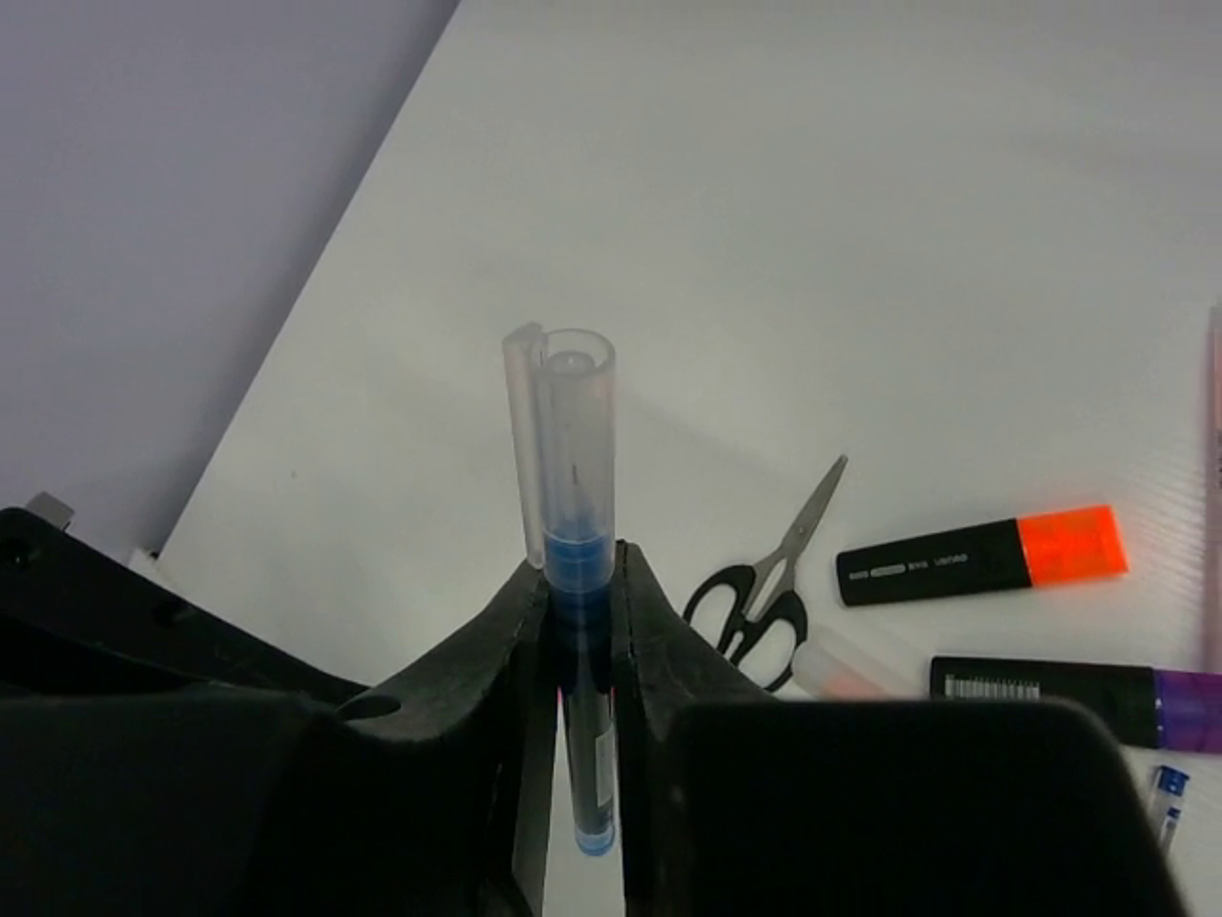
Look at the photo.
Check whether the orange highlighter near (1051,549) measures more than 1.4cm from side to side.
yes
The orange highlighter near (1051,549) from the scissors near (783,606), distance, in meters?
roughly 0.109m
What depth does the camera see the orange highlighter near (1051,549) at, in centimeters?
roughly 28.0cm
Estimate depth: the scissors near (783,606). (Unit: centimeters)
roughly 33.7cm
